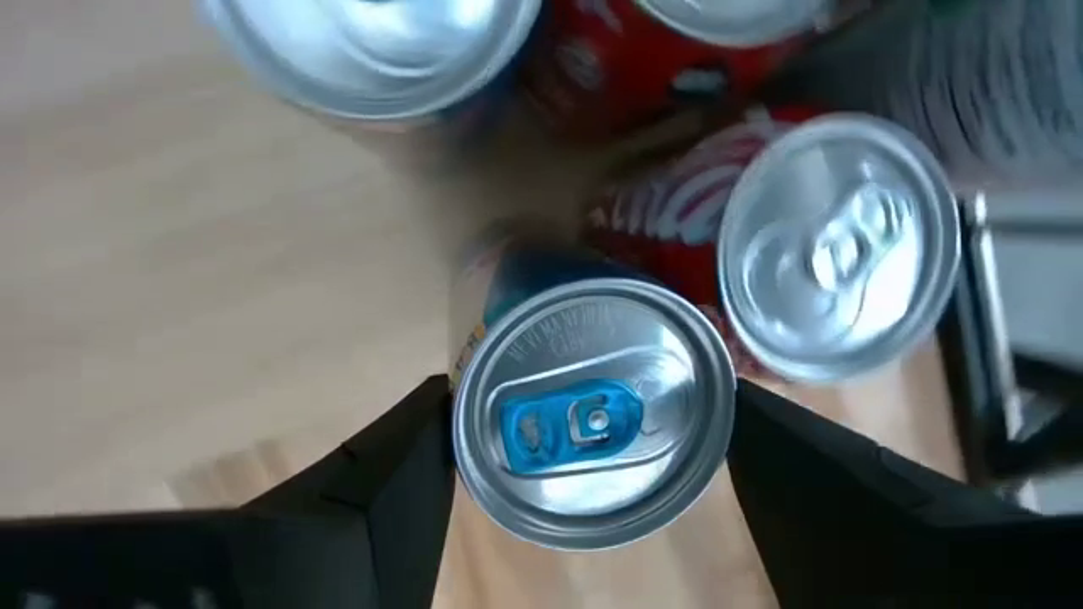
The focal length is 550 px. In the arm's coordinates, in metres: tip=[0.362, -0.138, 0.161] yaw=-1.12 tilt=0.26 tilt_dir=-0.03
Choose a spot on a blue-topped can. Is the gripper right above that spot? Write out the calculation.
Blue-topped can: at (591, 415)
Spot straight below the gripper: (604, 397)
Offset right in the picture ≈ -0.006 m
Offset up in the picture ≈ 0.002 m
Picture right, in the arm's axes = (cos(yaw), sin(yaw)) = (cos(-1.12), sin(-1.12)) = (0.436, -0.900)
Picture up, in the arm's axes = (-sin(yaw), cos(yaw)) = (0.900, 0.436)
Move = offset right * picture right + offset up * picture up = -0.006 * (0.436, -0.900) + 0.002 * (0.900, 0.436) = (-0.001, 0.006) m
Goal = tip + move = (0.362, -0.138) + (-0.001, 0.006) = (0.361, -0.132) m
Distance to move = sqrt((-0.001)^2 + 0.006^2) = 0.006 m
Lined up (within 0.02 m)? 0.006 < 0.02, so yes
